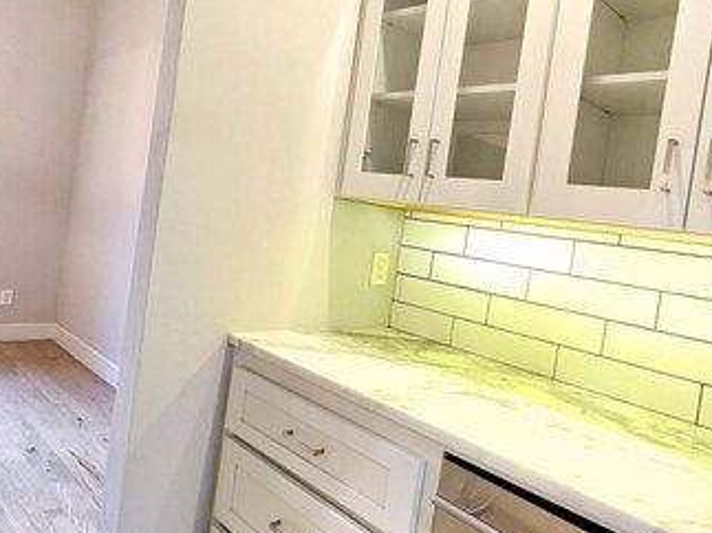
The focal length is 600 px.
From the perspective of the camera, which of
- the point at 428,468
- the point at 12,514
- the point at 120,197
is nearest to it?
the point at 428,468

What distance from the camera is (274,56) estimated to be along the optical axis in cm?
167

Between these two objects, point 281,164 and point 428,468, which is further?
point 281,164

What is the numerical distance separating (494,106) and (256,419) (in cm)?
97

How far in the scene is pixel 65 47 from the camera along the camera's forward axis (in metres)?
4.85

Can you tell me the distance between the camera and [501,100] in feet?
4.55

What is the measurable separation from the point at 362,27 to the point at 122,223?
9.25 feet

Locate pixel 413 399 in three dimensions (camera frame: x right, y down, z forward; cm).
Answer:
(12, 27, 123)

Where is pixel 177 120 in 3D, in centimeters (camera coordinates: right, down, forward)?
(-42, -36, 154)

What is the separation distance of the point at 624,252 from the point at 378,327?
878 mm

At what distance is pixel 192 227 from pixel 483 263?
80 cm

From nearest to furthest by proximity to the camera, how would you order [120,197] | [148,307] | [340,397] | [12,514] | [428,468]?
[428,468] → [340,397] → [148,307] → [12,514] → [120,197]

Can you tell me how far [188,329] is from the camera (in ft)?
5.36

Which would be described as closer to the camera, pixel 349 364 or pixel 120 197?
pixel 349 364

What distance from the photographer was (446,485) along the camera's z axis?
1077 mm

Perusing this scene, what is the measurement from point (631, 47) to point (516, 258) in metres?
0.66

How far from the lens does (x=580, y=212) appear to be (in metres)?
1.19

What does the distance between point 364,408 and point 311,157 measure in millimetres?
815

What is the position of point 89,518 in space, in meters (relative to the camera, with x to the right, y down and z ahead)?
(-0.96, 0.93, 2.42)

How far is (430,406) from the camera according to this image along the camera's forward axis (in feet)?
3.91

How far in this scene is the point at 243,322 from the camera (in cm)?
173

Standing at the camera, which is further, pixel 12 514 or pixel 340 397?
pixel 12 514

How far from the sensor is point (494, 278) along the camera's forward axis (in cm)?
172
